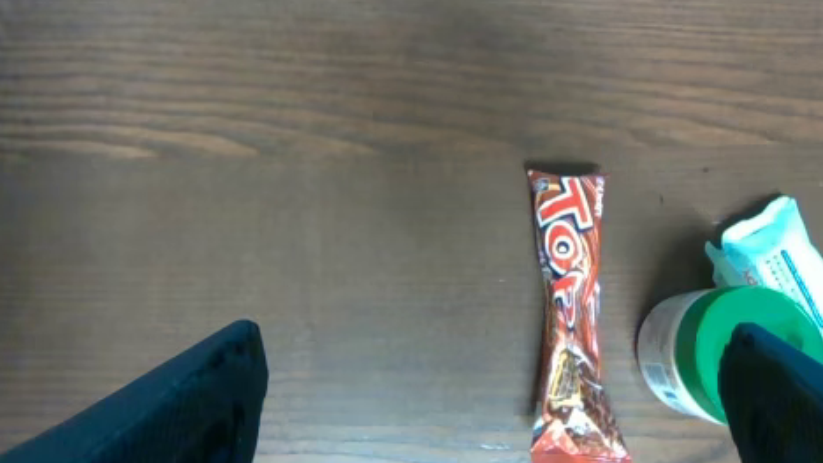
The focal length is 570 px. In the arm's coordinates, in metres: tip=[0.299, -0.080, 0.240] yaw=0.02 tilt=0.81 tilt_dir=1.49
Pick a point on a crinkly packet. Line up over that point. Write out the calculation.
Crinkly packet: pixel (577, 439)
Where the gripper would land: (438, 356)
Offset right in the image ≈ 0.071 m
Offset up in the image ≈ -0.040 m
Image right, in the arm's axes = (cos(yaw), sin(yaw)) = (cos(0.02), sin(0.02)) = (1.000, 0.020)
Image up, in the arm's axes = (-sin(yaw), cos(yaw)) = (-0.020, 1.000)
Move = offset right × image right + offset up × image up = 0.071 × (1.000, 0.020) + (-0.040) × (-0.020, 1.000) = (0.072, -0.039) m
New position = tip + move = (0.299, -0.080) + (0.072, -0.039) = (0.371, -0.119) m
Distance to move = √(0.072² + (-0.039)²) = 0.082 m
Already lined up (within 0.02 m)? 0.082 ≥ 0.02, so no
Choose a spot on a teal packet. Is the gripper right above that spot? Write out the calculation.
Teal packet: pixel (764, 256)
Where the gripper would land: (438, 356)
Offset right in the image ≈ 0.188 m
Offset up in the image ≈ 0.057 m
Image right, in the arm's axes = (cos(yaw), sin(yaw)) = (cos(0.02), sin(0.02)) = (1.000, 0.020)
Image up, in the arm's axes = (-sin(yaw), cos(yaw)) = (-0.020, 1.000)
Move = offset right × image right + offset up × image up = 0.188 × (1.000, 0.020) + 0.057 × (-0.020, 1.000) = (0.187, 0.061) m
New position = tip + move = (0.299, -0.080) + (0.187, 0.061) = (0.486, -0.019) m
Distance to move = √(0.187² + 0.061²) = 0.197 m
Lined up (within 0.02 m)? 0.197 ≥ 0.02, so no
